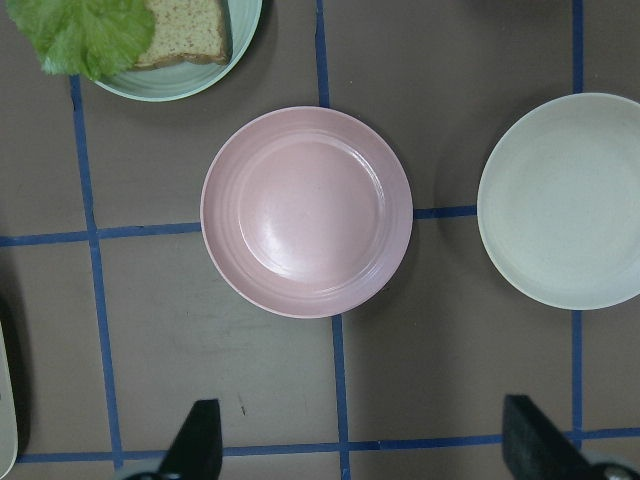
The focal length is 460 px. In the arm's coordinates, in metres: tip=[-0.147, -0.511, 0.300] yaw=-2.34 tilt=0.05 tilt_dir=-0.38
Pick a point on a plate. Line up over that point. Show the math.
Plate: pixel (307, 210)
Going straight down, the gripper lands at: (343, 278)
Error right in the picture ≈ -0.034 m
Error up in the picture ≈ 0.068 m
Picture right, in the arm's axes = (cos(yaw), sin(yaw)) = (cos(-2.34), sin(-2.34)) = (-0.696, -0.718)
Picture up, in the arm's axes = (-sin(yaw), cos(yaw)) = (0.718, -0.696)
Move = error right × picture right + error up × picture up = -0.034 × (-0.696, -0.718) + 0.068 × (0.718, -0.696) = (0.072, -0.023) m
Goal = tip + move = (-0.147, -0.511) + (0.072, -0.023) = (-0.075, -0.534) m
Distance to move = √(0.072² + (-0.023)²) = 0.076 m
Lined up before moving (within 0.02 m)? 0.076 ≥ 0.02, so no
